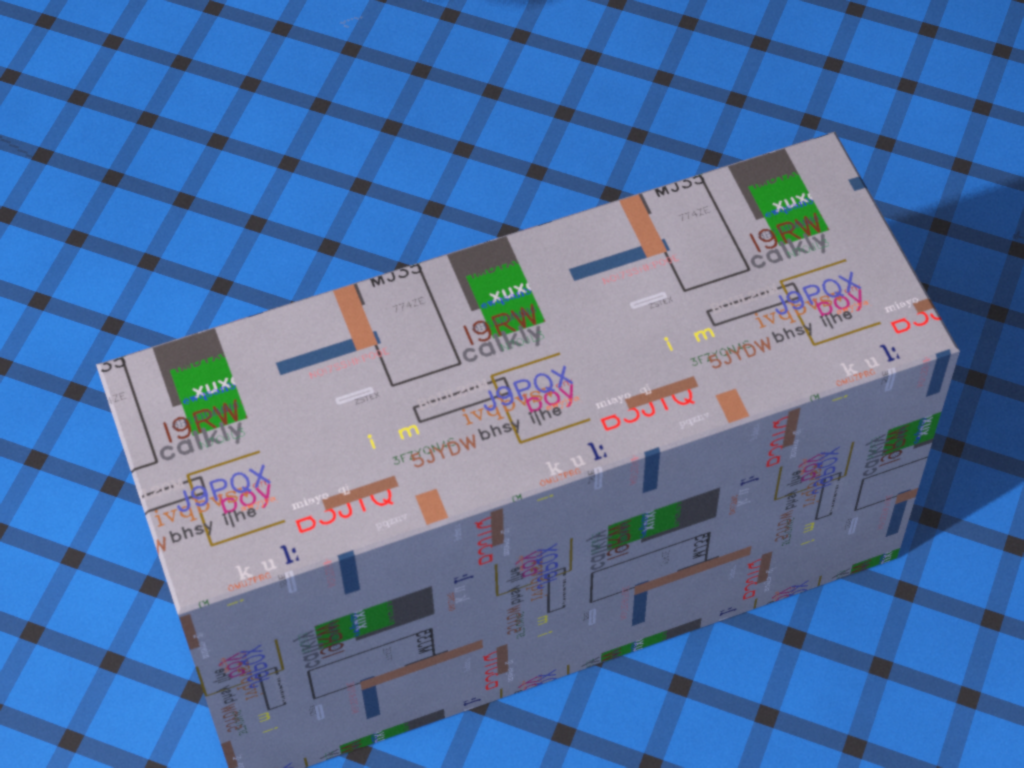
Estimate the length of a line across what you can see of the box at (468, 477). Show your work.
Real size ≈ 16.2 cm
Edges: (166, 577), (943, 322)
Apparent size = √((943 - 166)² + (577 - 322)²) = 818 px
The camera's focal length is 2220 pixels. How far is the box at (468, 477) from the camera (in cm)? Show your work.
Depth = focal length · real size / apparent size = 2220 · 16.2 / 818 = 44.0 cm
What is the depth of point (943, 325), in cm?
44.8
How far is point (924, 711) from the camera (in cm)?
50.6
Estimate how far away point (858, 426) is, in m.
0.458
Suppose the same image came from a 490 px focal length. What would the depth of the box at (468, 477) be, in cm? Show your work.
Depth = focal length · real size / apparent size = 490 · 16.2 / 818 = 9.7 cm
